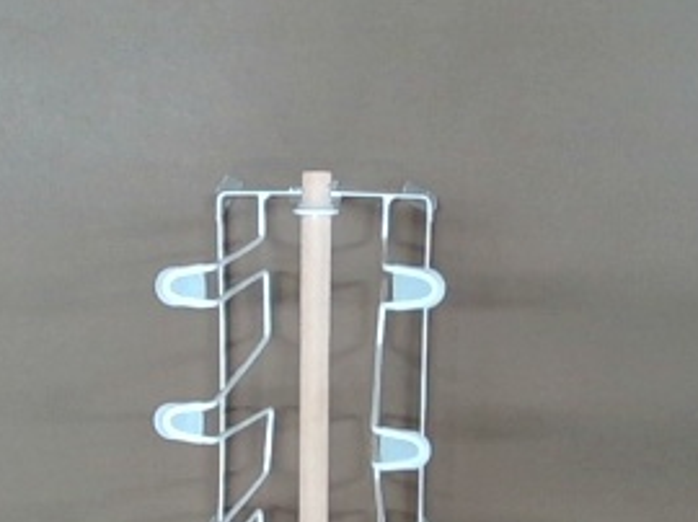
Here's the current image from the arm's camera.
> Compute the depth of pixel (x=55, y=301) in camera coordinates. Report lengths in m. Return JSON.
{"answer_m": 0.638}
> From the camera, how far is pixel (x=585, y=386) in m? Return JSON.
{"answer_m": 0.640}
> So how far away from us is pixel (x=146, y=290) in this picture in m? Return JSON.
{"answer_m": 0.637}
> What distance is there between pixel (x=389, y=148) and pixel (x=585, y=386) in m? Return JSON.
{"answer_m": 0.196}
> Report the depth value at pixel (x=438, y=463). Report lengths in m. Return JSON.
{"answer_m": 0.645}
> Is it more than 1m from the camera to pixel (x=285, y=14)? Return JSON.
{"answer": false}
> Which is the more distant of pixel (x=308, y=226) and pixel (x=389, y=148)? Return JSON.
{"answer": "pixel (x=389, y=148)"}
